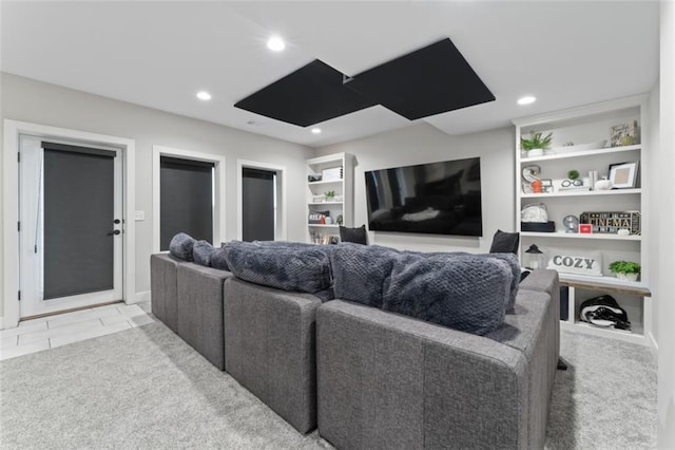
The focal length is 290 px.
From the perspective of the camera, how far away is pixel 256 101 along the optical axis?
132 inches

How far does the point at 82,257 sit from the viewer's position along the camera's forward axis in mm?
3375

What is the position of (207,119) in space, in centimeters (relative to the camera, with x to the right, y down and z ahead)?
(-188, -152, 416)

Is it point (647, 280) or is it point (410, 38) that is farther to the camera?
point (647, 280)

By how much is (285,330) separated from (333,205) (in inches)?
167

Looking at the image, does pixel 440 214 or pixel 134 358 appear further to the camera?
pixel 440 214

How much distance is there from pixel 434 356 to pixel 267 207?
15.4 ft

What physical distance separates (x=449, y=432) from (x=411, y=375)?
186 mm

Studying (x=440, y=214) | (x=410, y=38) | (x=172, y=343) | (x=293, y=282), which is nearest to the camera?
(x=293, y=282)

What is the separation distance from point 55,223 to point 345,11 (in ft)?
12.2

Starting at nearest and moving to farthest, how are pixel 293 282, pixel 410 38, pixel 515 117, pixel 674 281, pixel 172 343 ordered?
pixel 674 281 < pixel 293 282 < pixel 410 38 < pixel 172 343 < pixel 515 117

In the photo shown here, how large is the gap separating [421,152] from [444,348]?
397cm

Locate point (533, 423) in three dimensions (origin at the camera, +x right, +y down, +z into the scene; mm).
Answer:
(648, 655, 956)

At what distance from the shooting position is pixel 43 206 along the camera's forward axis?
312 centimetres

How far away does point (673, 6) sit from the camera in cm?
95

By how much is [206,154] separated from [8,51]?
2019 mm

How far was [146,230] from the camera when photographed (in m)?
3.68

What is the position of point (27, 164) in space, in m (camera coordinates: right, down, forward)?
(-3.25, -0.64, 3.03)

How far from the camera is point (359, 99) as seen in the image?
321 cm

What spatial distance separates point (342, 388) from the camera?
4.00 feet

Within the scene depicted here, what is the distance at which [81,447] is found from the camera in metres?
1.33

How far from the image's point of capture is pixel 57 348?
2348mm

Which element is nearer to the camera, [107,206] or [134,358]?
[134,358]
